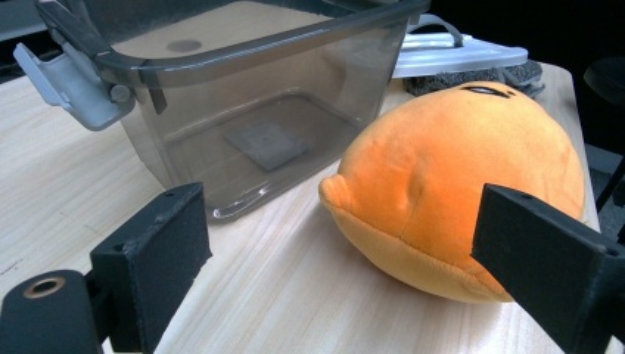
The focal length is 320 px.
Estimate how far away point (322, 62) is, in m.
0.198
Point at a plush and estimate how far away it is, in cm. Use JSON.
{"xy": [472, 136], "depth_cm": 15.1}
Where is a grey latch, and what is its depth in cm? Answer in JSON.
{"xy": [98, 102], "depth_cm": 16.0}
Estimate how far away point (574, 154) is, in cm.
16.5
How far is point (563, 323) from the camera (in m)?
0.060
